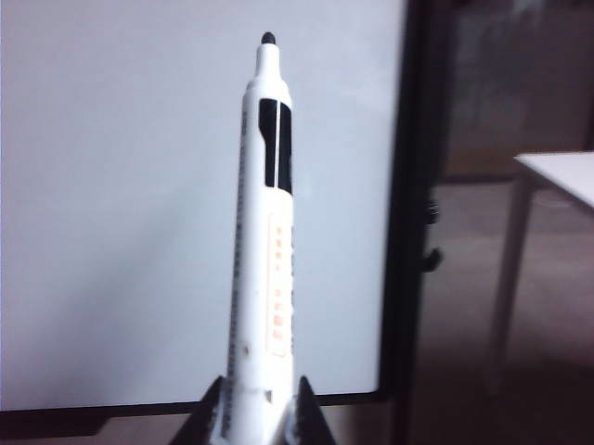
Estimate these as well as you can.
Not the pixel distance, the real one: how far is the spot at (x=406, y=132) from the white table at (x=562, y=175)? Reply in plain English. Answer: Roughly 72.7 centimeters in a straight line.
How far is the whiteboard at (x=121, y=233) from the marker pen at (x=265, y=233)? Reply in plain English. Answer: I get 34.9 centimeters.
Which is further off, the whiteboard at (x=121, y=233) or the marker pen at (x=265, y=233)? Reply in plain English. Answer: The whiteboard lies farther out.
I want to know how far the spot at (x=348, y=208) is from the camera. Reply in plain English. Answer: Looks like 41.0 centimeters.
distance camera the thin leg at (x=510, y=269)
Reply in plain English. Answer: Close to 122.3 centimeters.
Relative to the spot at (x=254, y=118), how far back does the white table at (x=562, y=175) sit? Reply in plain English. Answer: It's 82.1 centimeters deeper.
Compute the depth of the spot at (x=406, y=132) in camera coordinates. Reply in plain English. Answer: I'd estimate 38.3 centimeters.
